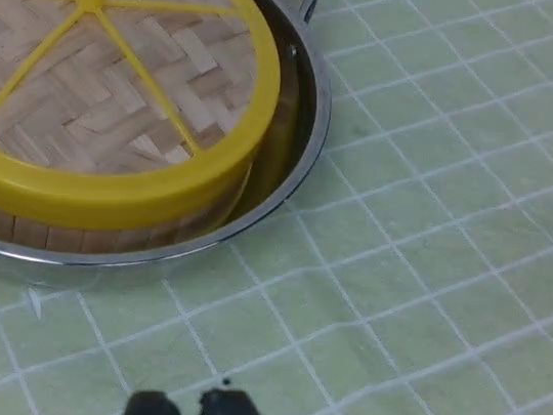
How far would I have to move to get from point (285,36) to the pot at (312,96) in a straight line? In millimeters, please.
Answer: 48 mm
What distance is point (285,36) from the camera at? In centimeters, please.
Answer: 54 cm
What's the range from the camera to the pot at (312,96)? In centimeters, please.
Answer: 51 cm
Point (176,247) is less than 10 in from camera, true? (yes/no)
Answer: No
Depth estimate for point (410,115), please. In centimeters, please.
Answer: 62 cm
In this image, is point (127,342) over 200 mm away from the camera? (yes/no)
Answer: Yes
